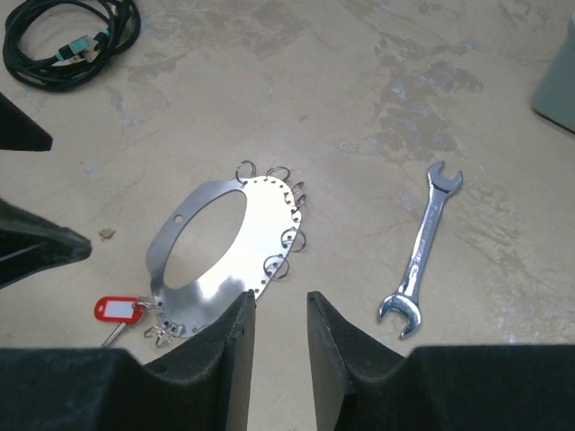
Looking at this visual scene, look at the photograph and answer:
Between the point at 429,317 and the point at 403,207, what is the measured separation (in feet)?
0.337

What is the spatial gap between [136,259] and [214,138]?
14.7 centimetres

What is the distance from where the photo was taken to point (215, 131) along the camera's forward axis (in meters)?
0.419

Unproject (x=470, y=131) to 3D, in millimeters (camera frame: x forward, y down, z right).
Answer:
(397, -85, 186)

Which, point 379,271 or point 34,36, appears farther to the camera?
point 34,36

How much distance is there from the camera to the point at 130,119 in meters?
0.434

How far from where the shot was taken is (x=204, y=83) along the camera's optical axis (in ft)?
1.466

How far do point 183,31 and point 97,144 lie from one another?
178mm

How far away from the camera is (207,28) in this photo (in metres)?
0.482

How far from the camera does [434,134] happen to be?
39.8cm

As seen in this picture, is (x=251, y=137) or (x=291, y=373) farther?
(x=251, y=137)

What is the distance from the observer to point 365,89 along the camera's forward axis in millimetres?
427

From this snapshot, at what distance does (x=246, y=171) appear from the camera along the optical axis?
396 mm

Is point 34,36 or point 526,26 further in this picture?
point 34,36

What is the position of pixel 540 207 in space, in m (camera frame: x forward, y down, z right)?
(0.359, -0.007, 0.234)

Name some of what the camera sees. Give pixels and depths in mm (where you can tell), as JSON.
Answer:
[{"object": "silver spanner", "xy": [424, 251], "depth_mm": 347}, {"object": "coiled black cable", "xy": [70, 36]}]

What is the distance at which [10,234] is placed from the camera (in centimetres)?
18.0

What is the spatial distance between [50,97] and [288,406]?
0.430m
